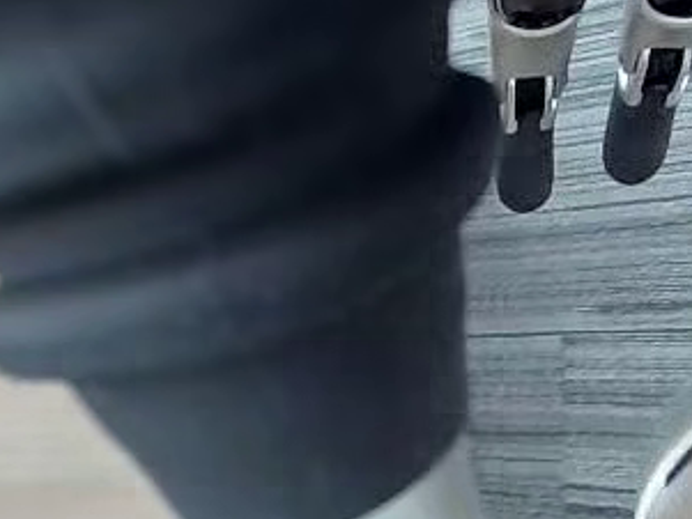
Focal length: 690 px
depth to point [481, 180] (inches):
2
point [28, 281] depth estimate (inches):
2
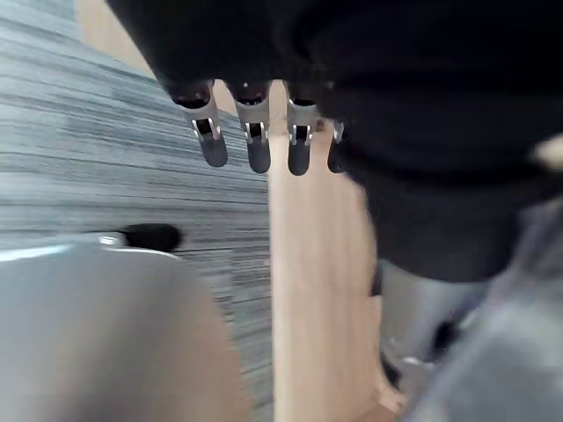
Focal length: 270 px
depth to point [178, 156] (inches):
24
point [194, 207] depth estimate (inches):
25
